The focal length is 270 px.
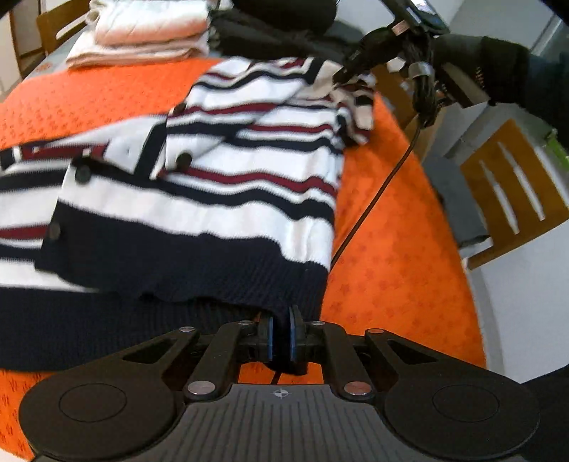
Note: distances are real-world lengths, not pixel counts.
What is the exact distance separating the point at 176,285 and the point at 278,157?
0.542ft

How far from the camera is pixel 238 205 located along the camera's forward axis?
0.764 feet

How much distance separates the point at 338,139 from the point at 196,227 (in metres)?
0.209

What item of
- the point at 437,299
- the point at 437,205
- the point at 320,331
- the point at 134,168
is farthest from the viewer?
the point at 437,205

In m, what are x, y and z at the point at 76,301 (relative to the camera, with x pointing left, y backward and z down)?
(0.156, -0.157, 0.042)

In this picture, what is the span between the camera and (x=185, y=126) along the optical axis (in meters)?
0.241

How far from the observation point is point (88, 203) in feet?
0.629

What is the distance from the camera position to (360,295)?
0.232m

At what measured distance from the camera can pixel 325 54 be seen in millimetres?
413

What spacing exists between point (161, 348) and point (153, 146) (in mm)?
215

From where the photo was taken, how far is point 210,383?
0.200 ft

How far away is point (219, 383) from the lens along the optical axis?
61 millimetres

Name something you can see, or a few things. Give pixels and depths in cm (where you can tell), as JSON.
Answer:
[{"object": "black cable", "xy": [375, 200]}, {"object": "dark sleeve", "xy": [504, 67]}, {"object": "wooden chair", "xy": [509, 192]}, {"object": "white cardigan", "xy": [248, 199], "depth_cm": 23.7}, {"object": "orange tablecloth", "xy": [391, 248], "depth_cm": 27.1}]

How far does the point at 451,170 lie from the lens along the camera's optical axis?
0.728m

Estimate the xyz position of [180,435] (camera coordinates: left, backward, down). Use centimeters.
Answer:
(2.1, -4.2, 3.9)

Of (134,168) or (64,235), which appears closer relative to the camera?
(64,235)

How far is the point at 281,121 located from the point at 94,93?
0.940 ft
